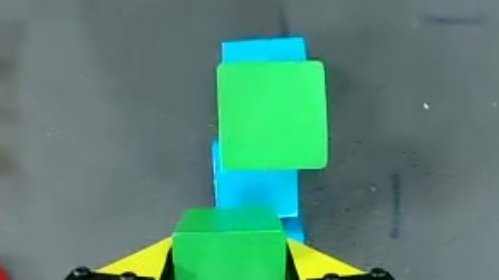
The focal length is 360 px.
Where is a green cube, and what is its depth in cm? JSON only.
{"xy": [272, 103], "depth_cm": 9.8}
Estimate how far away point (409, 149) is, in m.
0.150
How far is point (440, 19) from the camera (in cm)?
14.8
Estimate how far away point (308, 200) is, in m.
0.154
